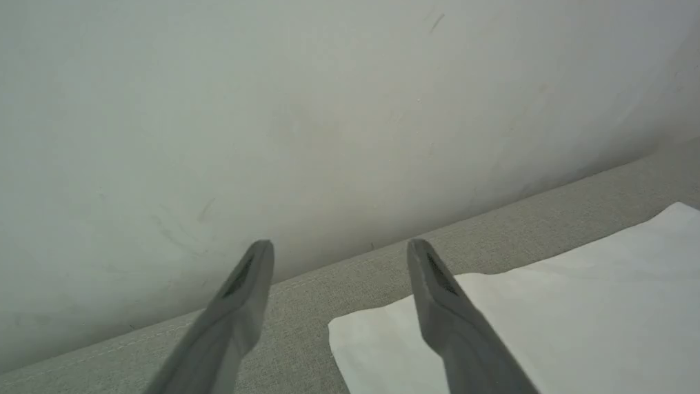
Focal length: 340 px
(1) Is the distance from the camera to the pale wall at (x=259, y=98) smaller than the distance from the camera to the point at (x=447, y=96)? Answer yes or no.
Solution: Yes.
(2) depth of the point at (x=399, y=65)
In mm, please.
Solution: Approximately 304mm.
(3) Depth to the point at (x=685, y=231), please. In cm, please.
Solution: The point at (x=685, y=231) sits about 27.7cm away.
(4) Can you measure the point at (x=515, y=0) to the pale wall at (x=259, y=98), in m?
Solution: They're about 0.240m apart.
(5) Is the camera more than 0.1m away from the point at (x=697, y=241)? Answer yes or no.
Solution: Yes.
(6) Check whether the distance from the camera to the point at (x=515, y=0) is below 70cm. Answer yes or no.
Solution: Yes.
